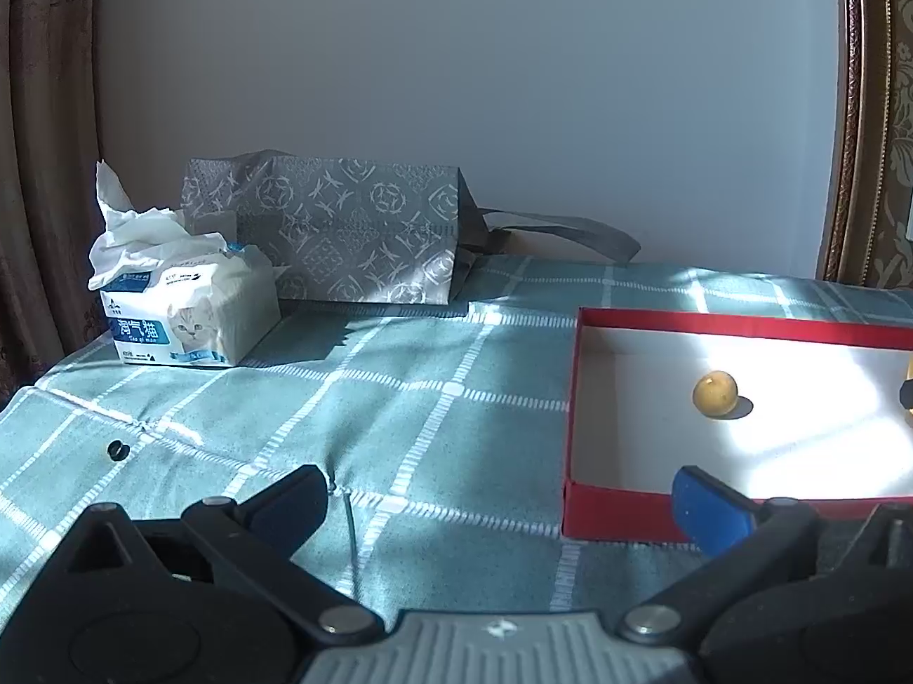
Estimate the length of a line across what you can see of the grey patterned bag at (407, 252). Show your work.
Physical size ~ 11.4 cm
Endpoints: (403, 303), (415, 165)
Apparent size = sqrt((415 - 403)**2 + (303 - 165)**2) = 139 px
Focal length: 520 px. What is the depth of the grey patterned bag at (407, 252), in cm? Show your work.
Distance = focal length * physical size / apparent size = 520 * 11.4 / 139 = 42.6 cm
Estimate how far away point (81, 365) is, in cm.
35.9
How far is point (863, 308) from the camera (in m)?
0.46
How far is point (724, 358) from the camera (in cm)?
35.0
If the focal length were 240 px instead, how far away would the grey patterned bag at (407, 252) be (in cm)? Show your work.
Distance = focal length * physical size / apparent size = 240 * 11.4 / 139 = 19.7 cm
